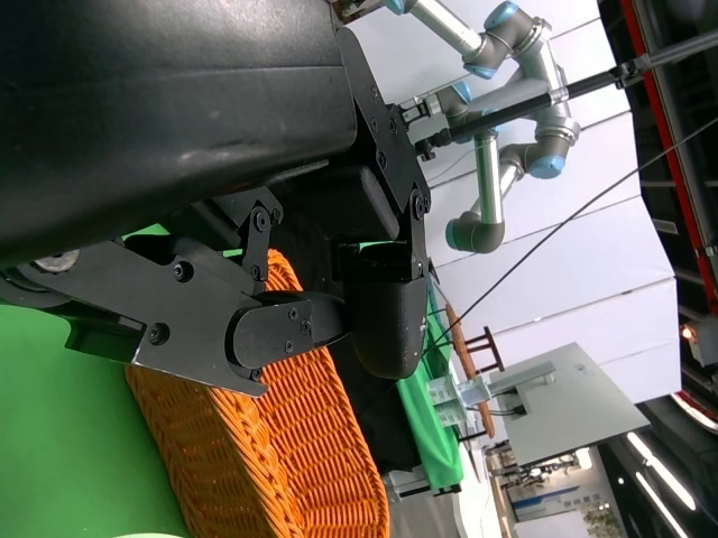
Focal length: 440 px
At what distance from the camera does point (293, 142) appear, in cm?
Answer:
Roughly 8 centimeters.
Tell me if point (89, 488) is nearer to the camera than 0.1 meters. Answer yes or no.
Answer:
No.
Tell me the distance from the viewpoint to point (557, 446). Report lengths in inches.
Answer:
Approximately 45 inches.
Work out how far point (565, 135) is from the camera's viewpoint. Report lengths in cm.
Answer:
That's 152 centimeters.
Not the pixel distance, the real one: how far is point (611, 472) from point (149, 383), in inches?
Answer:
Best guess: 208 inches.
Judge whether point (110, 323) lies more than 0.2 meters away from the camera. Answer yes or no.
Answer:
No.
